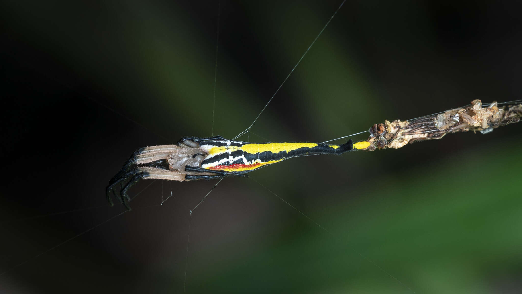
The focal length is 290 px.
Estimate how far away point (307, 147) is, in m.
0.029
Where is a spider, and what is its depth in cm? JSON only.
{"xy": [211, 161], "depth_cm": 2.9}
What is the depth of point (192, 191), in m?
0.040
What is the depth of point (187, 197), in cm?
3.9
